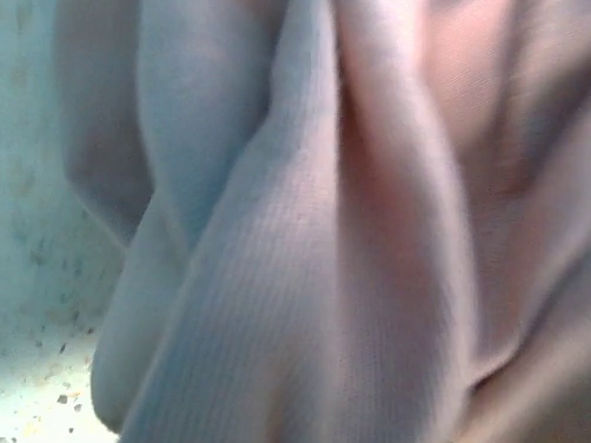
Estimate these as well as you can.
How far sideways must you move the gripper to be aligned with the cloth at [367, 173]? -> Right by 1.5cm.
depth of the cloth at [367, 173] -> 9.0cm.
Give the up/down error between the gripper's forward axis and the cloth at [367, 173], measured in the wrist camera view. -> Up by 4.3cm.
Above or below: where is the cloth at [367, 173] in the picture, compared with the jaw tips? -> Above.
